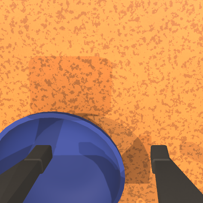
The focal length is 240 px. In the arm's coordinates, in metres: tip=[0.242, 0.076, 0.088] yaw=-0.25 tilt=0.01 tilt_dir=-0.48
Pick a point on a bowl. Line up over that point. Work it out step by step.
Bowl: at (71, 163)
Going straight down, the gripper lands at: (104, 138)
Gap right in the image ≈ -0.028 m
Gap up in the image ≈ -0.026 m
Image right, in the arm's axes = (cos(yaw), sin(yaw)) = (cos(-0.25), sin(-0.25)) = (0.969, -0.247)
Image up, in the arm's axes = (-sin(yaw), cos(yaw)) = (0.247, 0.969)
Move = gap right · image right + gap up · image up = -0.028 · (0.969, -0.247) + (-0.026) · (0.247, 0.969) = (-0.034, -0.018) m
Target = tip + move = (0.242, 0.076) + (-0.034, -0.018) = (0.208, 0.058) m
Length of the move = √((-0.034)² + (-0.018)²) = 0.038 m
Lined up before the move (within 0.02 m)? 0.038 ≥ 0.02, so no
